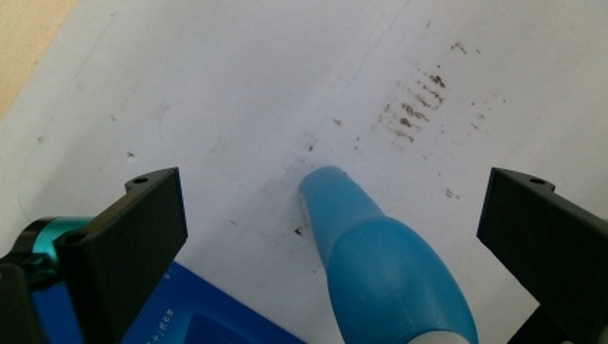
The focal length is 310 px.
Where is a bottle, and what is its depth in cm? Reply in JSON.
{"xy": [387, 264], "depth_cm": 11.9}
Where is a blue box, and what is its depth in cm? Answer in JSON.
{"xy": [208, 317], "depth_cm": 23.9}
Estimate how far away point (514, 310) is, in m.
0.319
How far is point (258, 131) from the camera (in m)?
0.264
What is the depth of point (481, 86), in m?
0.279
